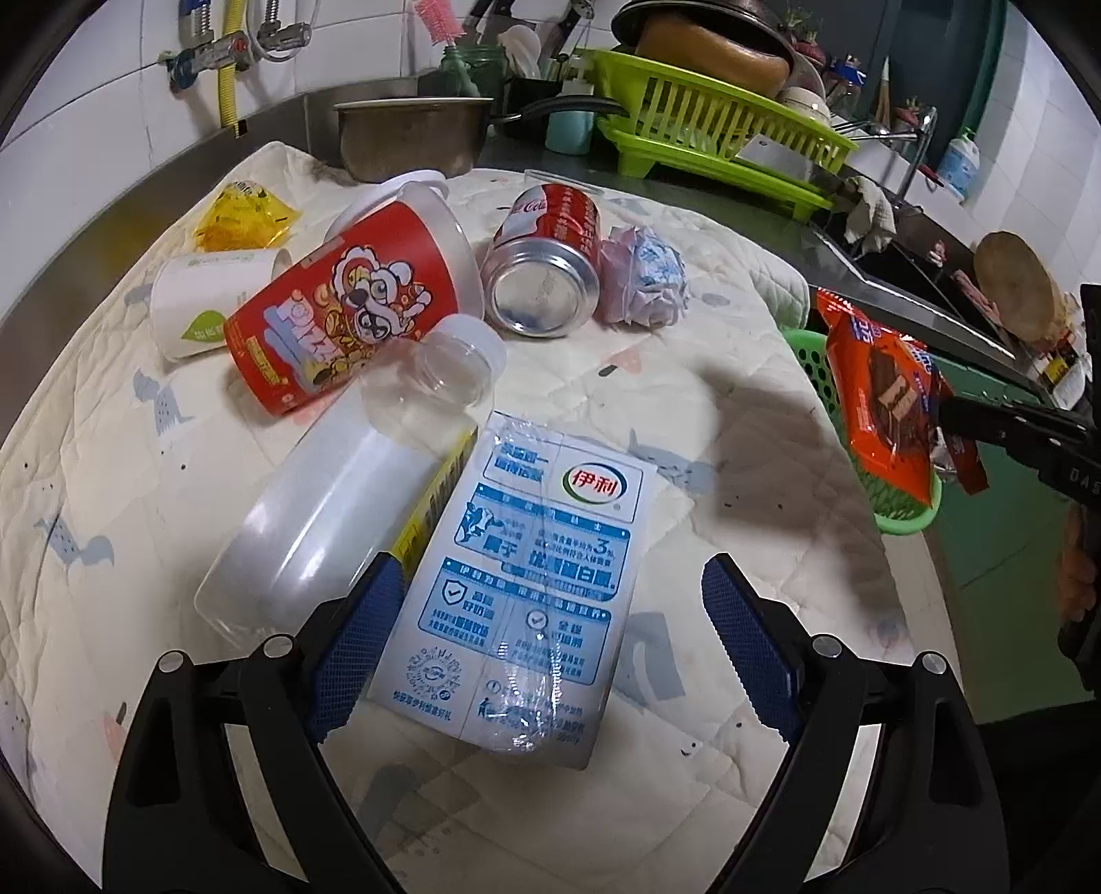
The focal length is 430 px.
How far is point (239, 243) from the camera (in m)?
0.241
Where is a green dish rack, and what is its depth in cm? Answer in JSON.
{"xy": [689, 122], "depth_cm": 41.2}
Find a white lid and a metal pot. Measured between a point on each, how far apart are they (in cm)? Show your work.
White lid: pixel (460, 327), depth ≈ 18.0 cm
Metal pot: pixel (387, 137), depth ≈ 31.8 cm
Difference in the image plane ≈ 28.4 cm
Depth difference = 31.8 − 18.0 = 13.8 cm
Straight-line distance = √(difference in the image plane² + depth difference²) = √(28.4² + 13.8²) = 31.6 cm
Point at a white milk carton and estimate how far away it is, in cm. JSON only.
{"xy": [502, 647], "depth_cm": 10.6}
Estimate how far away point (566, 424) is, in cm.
20.6
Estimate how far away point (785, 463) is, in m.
0.211
